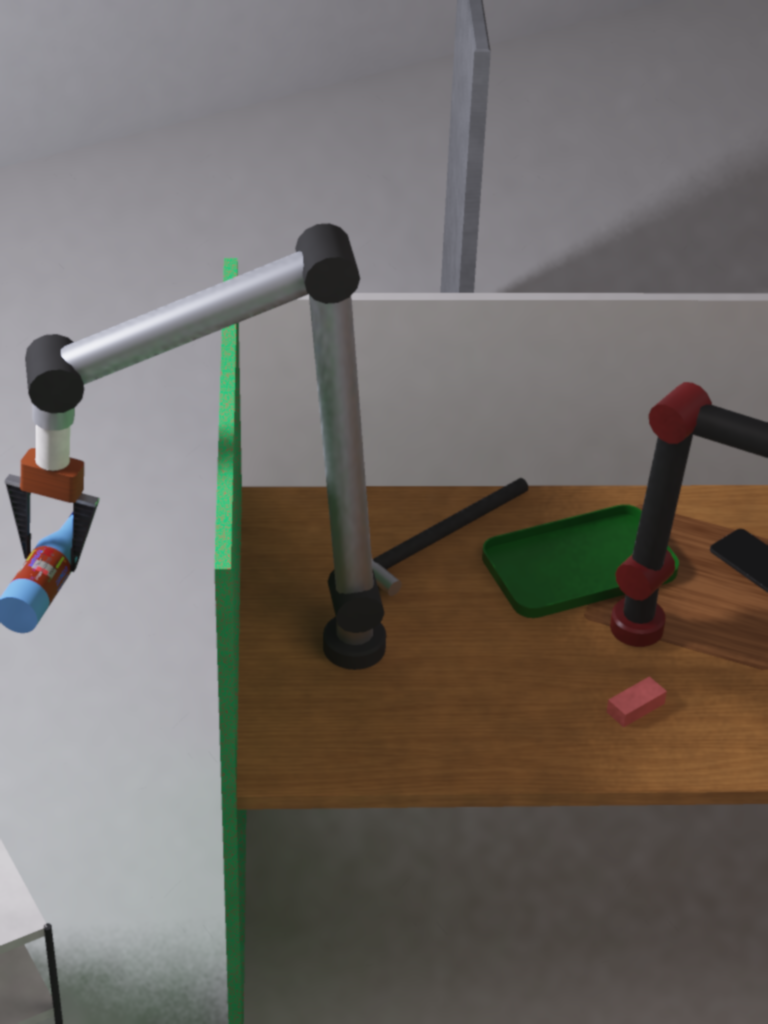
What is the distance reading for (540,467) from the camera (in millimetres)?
3763

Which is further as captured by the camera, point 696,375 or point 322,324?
point 696,375

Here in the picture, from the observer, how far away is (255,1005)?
11.108ft

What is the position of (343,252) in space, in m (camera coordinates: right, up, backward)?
(-0.050, 0.318, -2.599)

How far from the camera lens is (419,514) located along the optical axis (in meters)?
3.317

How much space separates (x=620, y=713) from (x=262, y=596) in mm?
569

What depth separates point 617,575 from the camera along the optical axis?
3050mm

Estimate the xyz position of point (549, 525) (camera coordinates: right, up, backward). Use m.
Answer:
(0.256, -0.021, -3.280)

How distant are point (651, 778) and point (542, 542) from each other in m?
0.495

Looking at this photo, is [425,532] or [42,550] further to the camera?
[425,532]

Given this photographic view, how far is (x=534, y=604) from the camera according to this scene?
3.165 metres

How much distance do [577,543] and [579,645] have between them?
0.726 feet

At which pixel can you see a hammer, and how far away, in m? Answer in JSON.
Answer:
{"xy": [440, 532], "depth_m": 3.255}

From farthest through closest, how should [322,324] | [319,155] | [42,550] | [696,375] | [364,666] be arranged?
1. [319,155]
2. [696,375]
3. [364,666]
4. [42,550]
5. [322,324]

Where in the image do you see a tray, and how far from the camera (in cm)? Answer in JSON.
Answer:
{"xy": [564, 560], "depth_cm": 324.1}

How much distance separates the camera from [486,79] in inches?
155.18

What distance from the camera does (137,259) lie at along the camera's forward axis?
496.1cm

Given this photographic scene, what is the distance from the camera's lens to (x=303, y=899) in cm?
355.0

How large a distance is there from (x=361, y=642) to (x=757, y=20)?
346.8 cm
